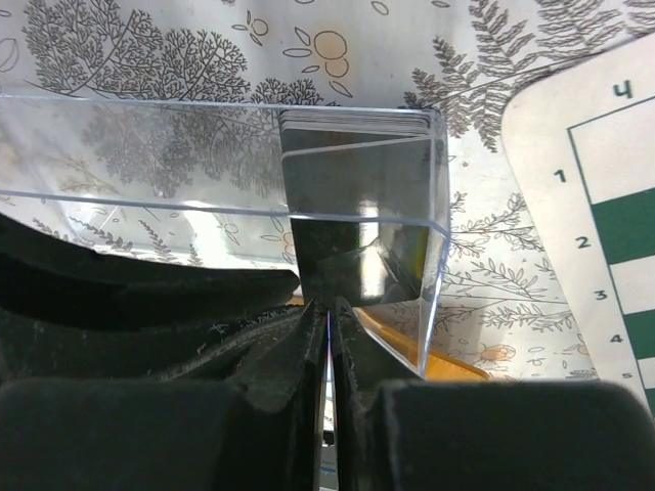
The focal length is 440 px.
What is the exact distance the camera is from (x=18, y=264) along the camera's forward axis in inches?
4.53

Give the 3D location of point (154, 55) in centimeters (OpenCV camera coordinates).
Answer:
(-6.4, -7.0, 16.4)

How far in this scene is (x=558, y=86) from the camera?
0.468ft

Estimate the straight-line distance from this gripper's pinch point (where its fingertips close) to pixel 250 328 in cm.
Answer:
2.8

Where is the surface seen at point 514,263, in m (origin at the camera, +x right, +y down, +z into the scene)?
(0.086, 0.008, 0.203)

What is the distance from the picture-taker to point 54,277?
12.3cm

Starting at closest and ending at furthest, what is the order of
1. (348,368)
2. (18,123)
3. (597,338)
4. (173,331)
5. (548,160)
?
(348,368)
(173,331)
(548,160)
(18,123)
(597,338)

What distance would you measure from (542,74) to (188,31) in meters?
0.121

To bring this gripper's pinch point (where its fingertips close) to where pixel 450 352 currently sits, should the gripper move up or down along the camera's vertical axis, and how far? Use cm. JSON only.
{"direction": "down", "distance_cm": 4.4}

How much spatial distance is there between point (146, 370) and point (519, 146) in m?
0.143

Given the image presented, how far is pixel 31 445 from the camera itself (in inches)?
1.23

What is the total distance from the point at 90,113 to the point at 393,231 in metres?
0.137

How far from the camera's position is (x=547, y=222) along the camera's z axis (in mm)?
182

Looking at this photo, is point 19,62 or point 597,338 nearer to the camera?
point 19,62

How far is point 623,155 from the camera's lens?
0.508 ft

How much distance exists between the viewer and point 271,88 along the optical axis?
165 mm

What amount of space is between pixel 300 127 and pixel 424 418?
0.481 ft

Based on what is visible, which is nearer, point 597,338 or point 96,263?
point 96,263

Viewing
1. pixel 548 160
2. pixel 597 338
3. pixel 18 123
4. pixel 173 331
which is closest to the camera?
pixel 173 331

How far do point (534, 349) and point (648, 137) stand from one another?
0.135 m

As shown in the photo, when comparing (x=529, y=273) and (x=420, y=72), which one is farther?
(x=529, y=273)

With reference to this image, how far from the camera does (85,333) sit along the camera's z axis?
0.364ft

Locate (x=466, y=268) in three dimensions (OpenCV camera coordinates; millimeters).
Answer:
(66, 11, 211)

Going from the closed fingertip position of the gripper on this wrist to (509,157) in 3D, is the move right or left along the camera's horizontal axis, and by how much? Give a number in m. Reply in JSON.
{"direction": "right", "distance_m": 0.067}

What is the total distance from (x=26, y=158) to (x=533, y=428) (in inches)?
9.86

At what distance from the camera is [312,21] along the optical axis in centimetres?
14.5

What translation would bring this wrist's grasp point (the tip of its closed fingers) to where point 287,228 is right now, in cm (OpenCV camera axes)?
(-2.0, -2.8, 6.6)
